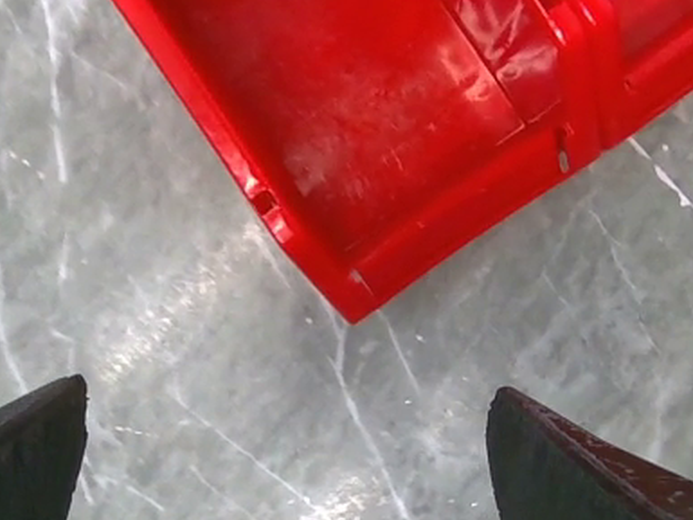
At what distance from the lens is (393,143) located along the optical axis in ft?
1.018

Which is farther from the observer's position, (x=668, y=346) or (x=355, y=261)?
(x=668, y=346)

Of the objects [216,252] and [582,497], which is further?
[216,252]

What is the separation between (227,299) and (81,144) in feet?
0.310

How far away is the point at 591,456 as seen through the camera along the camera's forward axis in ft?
0.336

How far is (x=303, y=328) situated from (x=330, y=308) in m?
0.015

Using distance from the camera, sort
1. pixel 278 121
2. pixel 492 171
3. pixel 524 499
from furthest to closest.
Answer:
1. pixel 278 121
2. pixel 492 171
3. pixel 524 499

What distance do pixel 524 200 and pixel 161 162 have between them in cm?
15.6

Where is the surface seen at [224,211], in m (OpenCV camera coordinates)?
(-0.054, -0.021, 0.313)

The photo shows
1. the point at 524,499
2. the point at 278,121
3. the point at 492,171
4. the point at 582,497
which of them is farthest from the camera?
the point at 278,121

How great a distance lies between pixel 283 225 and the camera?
23.7 cm

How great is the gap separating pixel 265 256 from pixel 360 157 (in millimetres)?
60

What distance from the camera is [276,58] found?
30.9 cm

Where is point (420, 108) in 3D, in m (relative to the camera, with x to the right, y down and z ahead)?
(0.031, -0.064, 0.310)

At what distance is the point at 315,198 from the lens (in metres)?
0.310

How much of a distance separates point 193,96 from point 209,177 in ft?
0.263

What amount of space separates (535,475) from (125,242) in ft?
0.793

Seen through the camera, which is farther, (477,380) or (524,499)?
(477,380)

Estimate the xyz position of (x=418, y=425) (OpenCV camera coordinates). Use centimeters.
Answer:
(3.2, 7.5, 31.6)

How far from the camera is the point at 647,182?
0.313 meters

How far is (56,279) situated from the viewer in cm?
31.4

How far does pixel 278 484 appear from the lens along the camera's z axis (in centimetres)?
31.6

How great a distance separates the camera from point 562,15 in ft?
0.766
